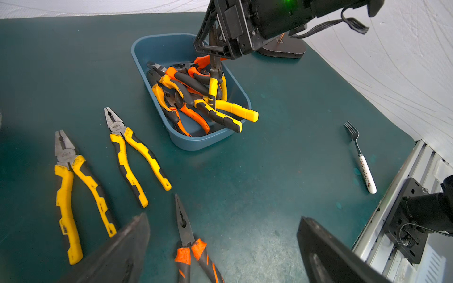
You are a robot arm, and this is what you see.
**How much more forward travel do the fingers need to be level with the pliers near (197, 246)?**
approx. 7.0 centimeters

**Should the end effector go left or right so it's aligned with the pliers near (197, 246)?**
left

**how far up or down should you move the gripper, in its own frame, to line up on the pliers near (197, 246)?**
down by 13.7 centimeters

